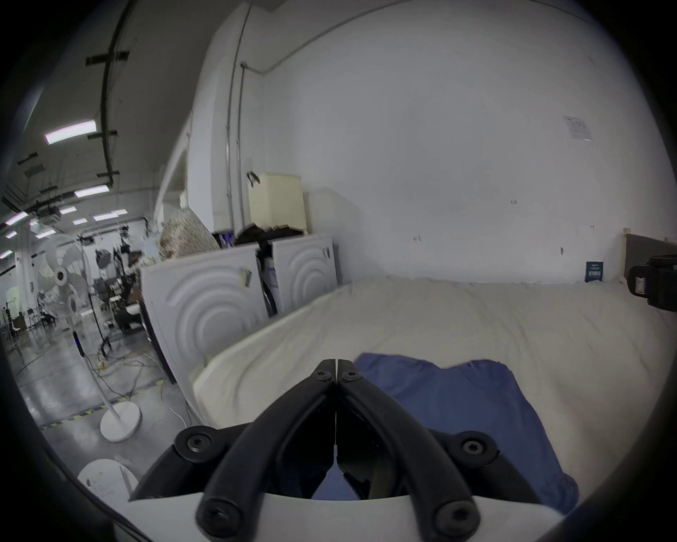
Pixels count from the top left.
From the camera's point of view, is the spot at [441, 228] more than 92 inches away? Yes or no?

No

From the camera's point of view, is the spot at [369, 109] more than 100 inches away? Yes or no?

No

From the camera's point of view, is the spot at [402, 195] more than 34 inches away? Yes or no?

Yes

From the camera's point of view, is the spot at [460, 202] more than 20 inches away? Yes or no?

Yes

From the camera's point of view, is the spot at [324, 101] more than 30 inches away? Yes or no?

Yes

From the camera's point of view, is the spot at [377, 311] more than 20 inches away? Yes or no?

Yes

